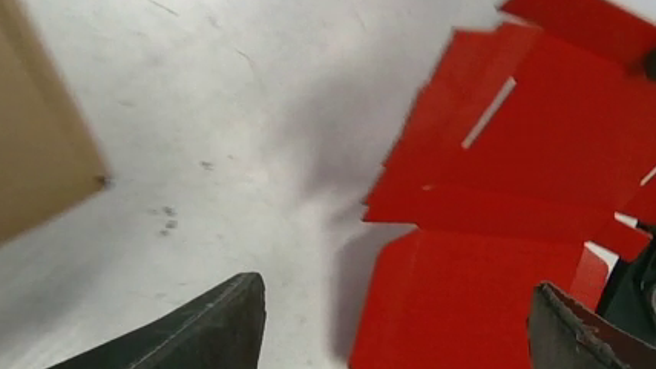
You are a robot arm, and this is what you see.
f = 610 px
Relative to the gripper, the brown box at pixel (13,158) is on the left.
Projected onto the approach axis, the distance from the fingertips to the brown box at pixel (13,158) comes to 1.6cm.
